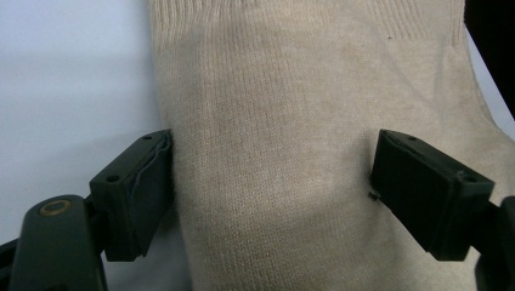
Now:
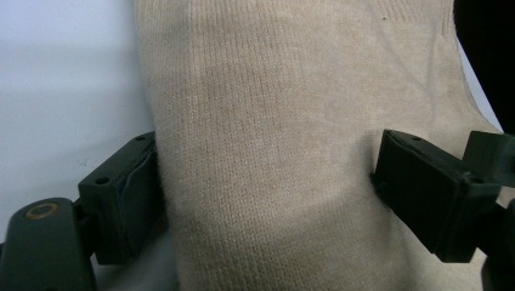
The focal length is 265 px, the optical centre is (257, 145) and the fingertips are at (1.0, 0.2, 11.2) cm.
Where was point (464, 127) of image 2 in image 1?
[477, 138]
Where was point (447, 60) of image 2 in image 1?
[458, 71]
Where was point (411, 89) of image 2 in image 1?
[417, 107]
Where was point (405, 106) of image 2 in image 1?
[411, 124]
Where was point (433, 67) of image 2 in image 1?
[443, 79]
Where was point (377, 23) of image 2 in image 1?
[381, 45]
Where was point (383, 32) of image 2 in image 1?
[388, 52]
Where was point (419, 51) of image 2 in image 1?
[425, 68]
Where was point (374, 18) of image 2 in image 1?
[379, 40]
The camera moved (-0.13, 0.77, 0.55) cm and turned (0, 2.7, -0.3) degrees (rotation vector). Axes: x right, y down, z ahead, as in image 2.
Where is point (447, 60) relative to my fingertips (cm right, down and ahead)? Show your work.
In image 1: (458, 71)
Lens distortion: small, but the shift is too small to rely on once the turn is undone
Depth by eye: about 15.9 cm
Right of the camera: about 11.6 cm
Down from the camera: about -5.2 cm
From the fingertips = (right, down, depth) - fingertips = (11.6, -5.2, 15.9) - (1.0, 0.2, 11.2) = (10.6, -5.4, 4.7) cm
Between the fingers? no
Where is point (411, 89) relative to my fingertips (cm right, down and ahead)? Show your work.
In image 1: (417, 107)
Lens distortion: small
With the camera's turn undone = (417, 107) rotated by (0, -2.7, 0.3) degrees = (401, 109)
Shift in y = 109 - 89 = 20 px
Pixels from centre = 109 - 145 = -36 px
Depth = (focal length * move down - pixels from centre * move ahead) / shift = (265 * 0.77 - (-36) * 0.55) / 20 = (204.05 - (-19.8)) / 20 = 223.85 / 20 = 11.2 cm
Right of the camera = (x - centre x) * depth / focal length = (411 - 257) * 11.2 / 265 = 6.5 cm
Down from the camera = (y - centre y) * depth / focal length = (89 - 145) * 11.2 / 265 = -2.4 cm
From the fingertips = (right, down, depth) - fingertips = (6.5, -2.4, 11.2) - (1.0, 0.2, 11.2) = (5.5, -2.6, 0.0) cm
Between the fingers? no
